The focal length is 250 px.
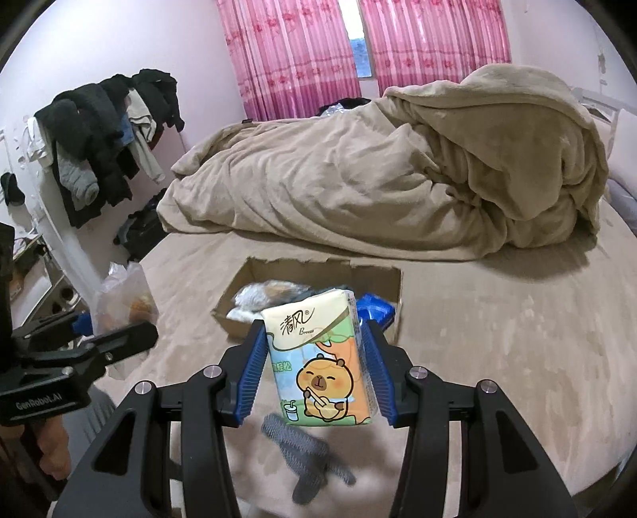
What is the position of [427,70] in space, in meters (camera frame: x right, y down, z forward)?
(1.130, -1.908, 1.703)

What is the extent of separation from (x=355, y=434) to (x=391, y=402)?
218mm

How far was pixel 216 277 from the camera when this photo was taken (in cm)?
49.3

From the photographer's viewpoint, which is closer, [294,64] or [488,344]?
[488,344]

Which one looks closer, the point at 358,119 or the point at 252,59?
the point at 358,119

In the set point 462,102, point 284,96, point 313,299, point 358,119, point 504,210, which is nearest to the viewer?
point 313,299

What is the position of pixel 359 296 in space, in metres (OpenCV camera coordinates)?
(0.068, 0.054, 0.371)

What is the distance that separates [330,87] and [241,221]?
2357 millimetres

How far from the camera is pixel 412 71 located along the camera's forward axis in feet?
5.795

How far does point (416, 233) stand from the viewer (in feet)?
1.327

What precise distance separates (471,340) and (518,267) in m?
0.216

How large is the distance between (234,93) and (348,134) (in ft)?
8.571

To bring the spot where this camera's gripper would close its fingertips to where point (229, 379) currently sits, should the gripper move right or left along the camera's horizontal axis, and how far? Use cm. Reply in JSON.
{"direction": "left", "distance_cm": 3.1}

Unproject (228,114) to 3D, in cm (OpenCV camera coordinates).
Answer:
(-96.6, -164.9, 227.6)

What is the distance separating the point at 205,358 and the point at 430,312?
35.5 centimetres

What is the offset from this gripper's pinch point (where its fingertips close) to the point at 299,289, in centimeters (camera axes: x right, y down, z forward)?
(-2.3, 0.6, 23.4)

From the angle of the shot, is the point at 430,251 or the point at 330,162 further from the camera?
the point at 330,162

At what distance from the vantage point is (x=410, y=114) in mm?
411

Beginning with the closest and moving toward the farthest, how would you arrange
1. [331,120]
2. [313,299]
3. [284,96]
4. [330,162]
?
[313,299], [330,162], [331,120], [284,96]

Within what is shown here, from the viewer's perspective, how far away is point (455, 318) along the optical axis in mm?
315

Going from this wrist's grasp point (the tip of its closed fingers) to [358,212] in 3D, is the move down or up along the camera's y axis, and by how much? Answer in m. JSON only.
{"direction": "up", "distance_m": 0.121}

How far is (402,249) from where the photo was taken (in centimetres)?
43.4

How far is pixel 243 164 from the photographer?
56.8 centimetres

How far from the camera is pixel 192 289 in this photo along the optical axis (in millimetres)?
475

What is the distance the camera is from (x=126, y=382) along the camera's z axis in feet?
1.019

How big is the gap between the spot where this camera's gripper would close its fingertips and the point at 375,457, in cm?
20.4

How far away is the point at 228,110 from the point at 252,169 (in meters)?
2.415
